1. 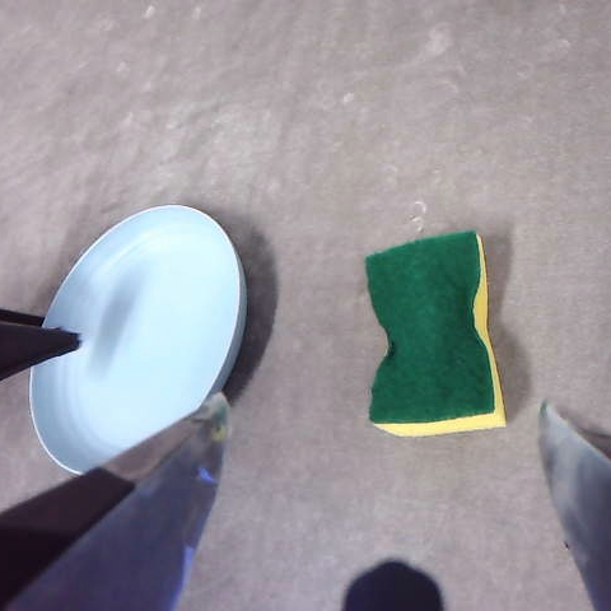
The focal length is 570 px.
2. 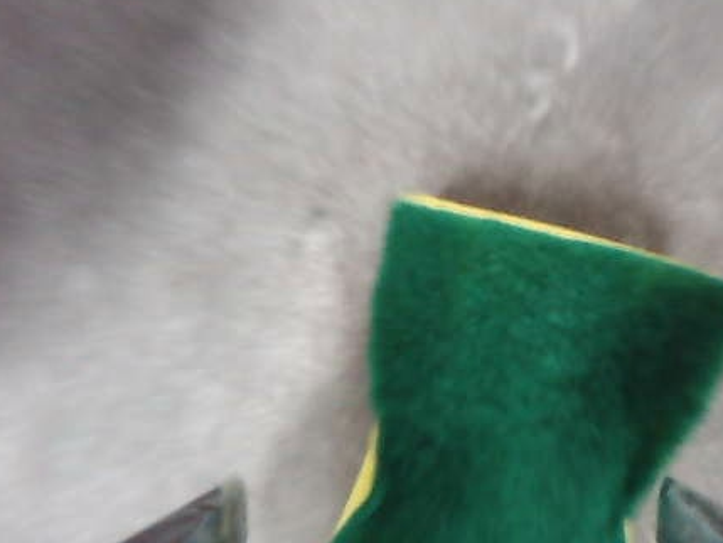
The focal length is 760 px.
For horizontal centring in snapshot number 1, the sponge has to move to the left.
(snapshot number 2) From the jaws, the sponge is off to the right as seen in the photo.
